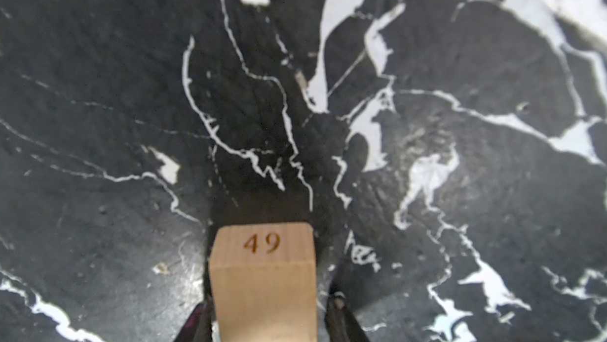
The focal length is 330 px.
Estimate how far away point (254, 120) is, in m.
0.079
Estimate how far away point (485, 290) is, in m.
0.093
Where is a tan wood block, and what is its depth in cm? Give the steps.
Location: (262, 265)
Edge pixels: (218, 325), (316, 322)
Span in the image = √((316 − 218)² + (325 − 322)²) = 98 px
True span ≈ 2.4 cm
Distance = focal length × true span ÷ span in the image = 330 × 2.4 ÷ 98 = 8.1 cm
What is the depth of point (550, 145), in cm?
7.9
